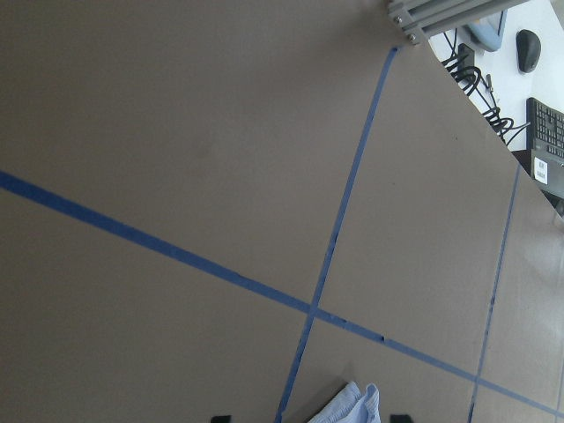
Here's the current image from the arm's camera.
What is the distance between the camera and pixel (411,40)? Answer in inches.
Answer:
~20.6 inches.
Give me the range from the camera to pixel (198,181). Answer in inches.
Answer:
~13.2 inches.
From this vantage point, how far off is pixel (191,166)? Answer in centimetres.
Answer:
~33.1 centimetres.
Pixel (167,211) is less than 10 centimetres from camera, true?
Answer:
Nope.
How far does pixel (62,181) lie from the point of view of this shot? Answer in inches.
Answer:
~10.8 inches.
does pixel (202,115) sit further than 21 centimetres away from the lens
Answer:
Yep.
